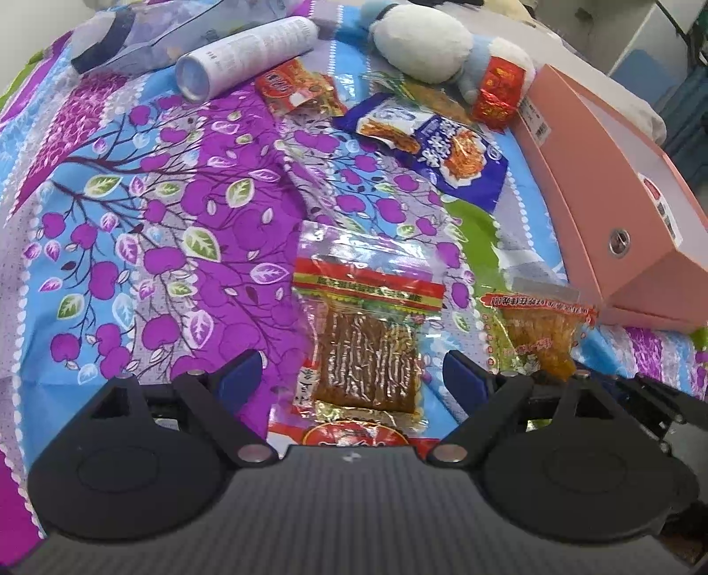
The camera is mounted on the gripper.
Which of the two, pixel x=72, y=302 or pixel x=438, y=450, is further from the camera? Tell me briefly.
Probably pixel x=72, y=302.
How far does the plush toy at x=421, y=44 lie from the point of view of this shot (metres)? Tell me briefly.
Approximately 0.33 metres.
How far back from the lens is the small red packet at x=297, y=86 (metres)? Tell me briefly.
Looks like 0.28 metres.
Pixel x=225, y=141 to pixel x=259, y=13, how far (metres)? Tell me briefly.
Estimated: 0.21 metres.
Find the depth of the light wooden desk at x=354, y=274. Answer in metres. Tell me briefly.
I can't answer that: there isn't a light wooden desk in the photo.
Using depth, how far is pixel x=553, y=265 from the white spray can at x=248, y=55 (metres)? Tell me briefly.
Around 0.37 metres.
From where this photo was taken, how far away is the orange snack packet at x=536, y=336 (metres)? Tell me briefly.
The camera is 0.21 metres from the orange snack packet at x=536, y=336.
